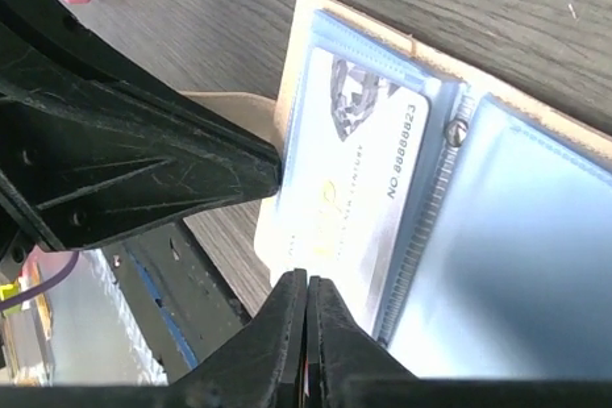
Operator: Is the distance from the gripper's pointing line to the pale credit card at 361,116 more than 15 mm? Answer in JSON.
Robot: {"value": true}
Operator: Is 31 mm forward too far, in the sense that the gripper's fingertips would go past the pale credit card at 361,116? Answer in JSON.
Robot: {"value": false}
